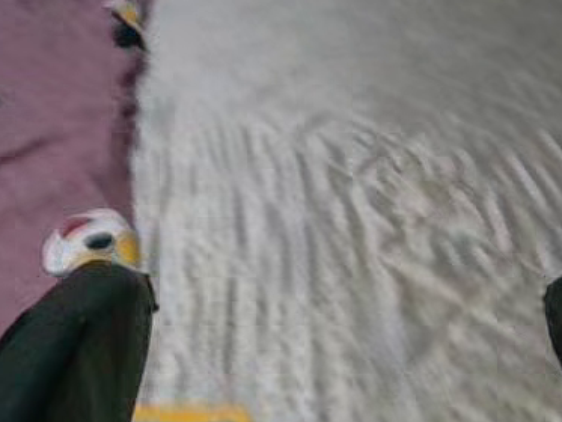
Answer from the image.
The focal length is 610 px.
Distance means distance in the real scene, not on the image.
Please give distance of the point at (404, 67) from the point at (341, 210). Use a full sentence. The estimated distance from the point at (341, 210) to the point at (404, 67) is 0.350 m.
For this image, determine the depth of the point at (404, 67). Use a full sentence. In camera coordinates, the point at (404, 67) has a depth of 0.891 m.
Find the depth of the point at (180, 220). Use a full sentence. The distance from the camera to the point at (180, 220) is 0.606 m.
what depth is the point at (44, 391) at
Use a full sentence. The estimated depth of the point at (44, 391) from the camera is 0.065 m.
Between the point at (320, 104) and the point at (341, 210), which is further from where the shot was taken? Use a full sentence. Of the point at (341, 210) and the point at (320, 104), the camera is farther from the point at (320, 104).
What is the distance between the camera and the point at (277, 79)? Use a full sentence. The estimated depth of the point at (277, 79) from the camera is 0.838 m.
